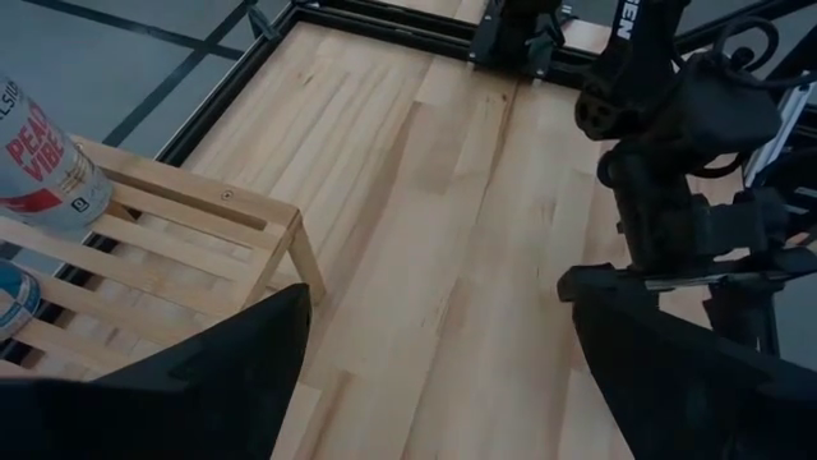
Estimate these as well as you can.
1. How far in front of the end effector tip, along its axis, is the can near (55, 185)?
15.9 cm.
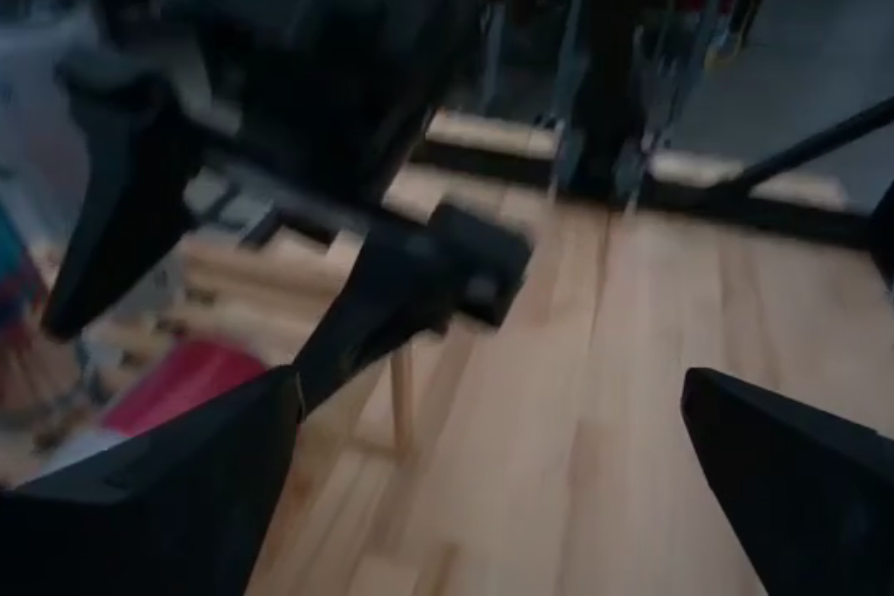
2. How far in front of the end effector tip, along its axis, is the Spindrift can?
10.1 cm.
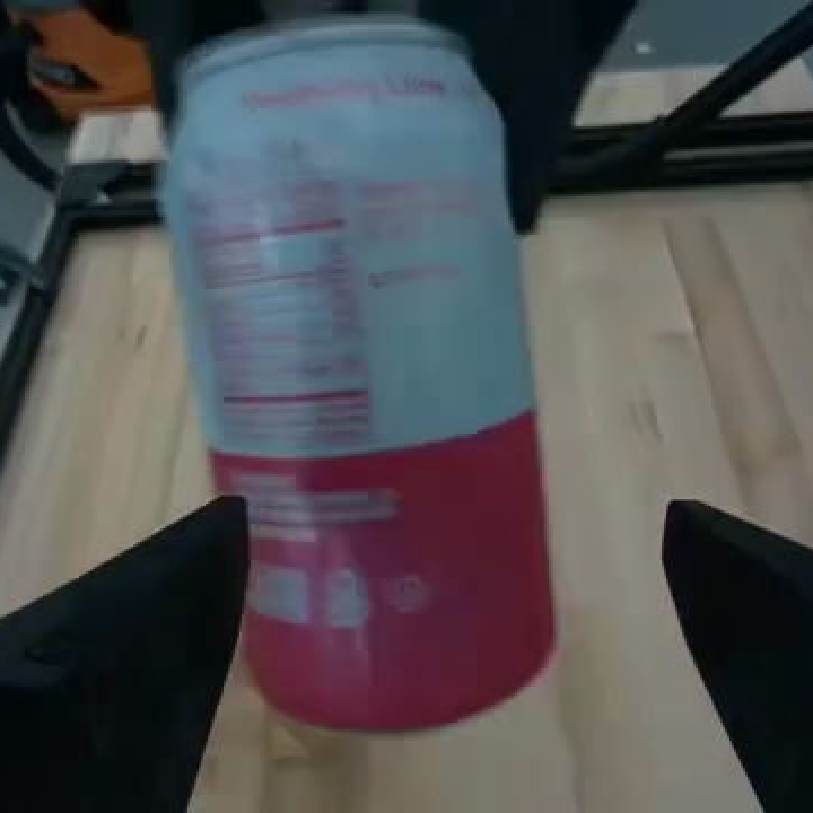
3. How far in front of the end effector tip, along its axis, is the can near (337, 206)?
1.2 cm.
